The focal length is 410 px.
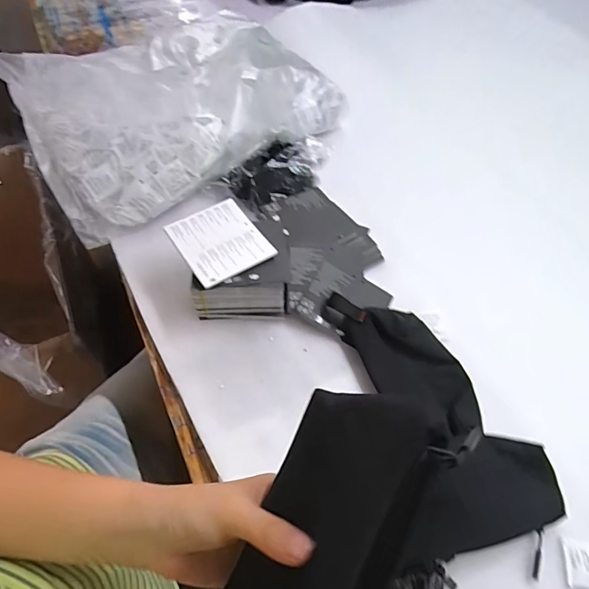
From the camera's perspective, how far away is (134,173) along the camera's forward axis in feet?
1.743

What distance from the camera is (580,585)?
36.4 cm

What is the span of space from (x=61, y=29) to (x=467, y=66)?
1102 mm

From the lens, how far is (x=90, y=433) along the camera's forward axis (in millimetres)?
464

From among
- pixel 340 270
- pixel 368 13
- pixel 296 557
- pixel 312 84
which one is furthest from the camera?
pixel 368 13

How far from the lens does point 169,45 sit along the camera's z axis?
690 mm

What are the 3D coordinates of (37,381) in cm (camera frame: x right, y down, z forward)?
(-38.2, 13.0, 59.7)

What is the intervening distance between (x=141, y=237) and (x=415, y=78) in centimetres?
110.4

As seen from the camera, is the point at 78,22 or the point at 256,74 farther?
the point at 78,22

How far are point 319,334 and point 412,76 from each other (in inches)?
44.19

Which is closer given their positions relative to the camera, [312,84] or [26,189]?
[312,84]

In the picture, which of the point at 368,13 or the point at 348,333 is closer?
the point at 348,333

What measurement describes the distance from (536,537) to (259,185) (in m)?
0.497

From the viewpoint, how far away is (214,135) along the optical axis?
1.844 feet

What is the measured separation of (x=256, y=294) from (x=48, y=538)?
0.893ft

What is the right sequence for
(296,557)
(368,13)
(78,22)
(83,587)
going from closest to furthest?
(296,557), (83,587), (78,22), (368,13)

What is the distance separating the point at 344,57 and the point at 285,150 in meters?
0.743

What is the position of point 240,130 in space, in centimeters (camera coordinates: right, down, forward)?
(-7.8, -23.6, 58.9)

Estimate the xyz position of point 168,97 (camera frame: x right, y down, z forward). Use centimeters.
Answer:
(-17.7, -27.6, 57.2)

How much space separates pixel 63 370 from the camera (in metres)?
0.714

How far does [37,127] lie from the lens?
0.569 meters

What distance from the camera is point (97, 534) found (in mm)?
258

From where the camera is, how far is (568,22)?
1.218 meters
